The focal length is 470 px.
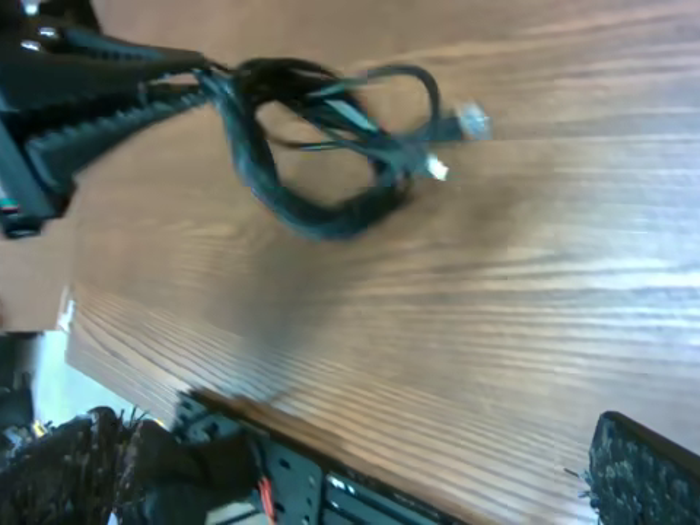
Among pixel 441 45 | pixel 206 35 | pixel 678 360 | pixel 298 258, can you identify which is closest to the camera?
pixel 678 360

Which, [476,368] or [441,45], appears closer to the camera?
[476,368]

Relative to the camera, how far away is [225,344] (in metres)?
0.552

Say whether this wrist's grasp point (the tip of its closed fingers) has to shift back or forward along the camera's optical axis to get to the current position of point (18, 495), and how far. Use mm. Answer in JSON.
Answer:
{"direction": "back", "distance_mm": 28}

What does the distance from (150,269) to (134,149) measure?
20.2 centimetres

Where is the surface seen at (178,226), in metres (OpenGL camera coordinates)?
(-0.229, 0.048, -0.638)

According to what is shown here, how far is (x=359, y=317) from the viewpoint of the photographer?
427 mm

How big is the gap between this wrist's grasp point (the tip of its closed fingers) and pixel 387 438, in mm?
324

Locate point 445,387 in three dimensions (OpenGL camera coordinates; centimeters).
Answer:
(7.5, -9.7, -36.6)

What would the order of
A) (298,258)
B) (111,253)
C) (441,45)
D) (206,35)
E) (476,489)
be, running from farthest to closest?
(111,253) > (206,35) > (298,258) > (441,45) > (476,489)

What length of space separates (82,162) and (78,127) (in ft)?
0.047

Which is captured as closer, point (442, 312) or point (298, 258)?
point (442, 312)

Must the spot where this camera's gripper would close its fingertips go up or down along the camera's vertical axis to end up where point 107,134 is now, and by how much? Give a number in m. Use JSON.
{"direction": "up", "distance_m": 0.088}

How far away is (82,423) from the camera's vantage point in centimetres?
8.3

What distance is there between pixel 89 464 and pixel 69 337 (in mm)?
899

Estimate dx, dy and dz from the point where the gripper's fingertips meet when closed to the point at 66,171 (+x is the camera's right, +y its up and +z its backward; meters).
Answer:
(-0.123, 0.073, -0.107)

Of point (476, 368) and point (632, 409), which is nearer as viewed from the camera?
point (632, 409)

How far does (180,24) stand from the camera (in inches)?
26.88

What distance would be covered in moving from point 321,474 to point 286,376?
10.9 cm

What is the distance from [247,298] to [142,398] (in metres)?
0.269

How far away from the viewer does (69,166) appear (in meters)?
0.202

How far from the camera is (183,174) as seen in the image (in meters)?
0.640

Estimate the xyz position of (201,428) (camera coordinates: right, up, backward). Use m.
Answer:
(-0.159, -0.179, -0.515)

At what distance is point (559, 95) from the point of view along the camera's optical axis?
32.6 centimetres

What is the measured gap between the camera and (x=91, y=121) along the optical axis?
202 millimetres

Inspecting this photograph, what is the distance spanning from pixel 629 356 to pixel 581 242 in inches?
3.04

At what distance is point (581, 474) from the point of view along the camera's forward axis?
0.299 m
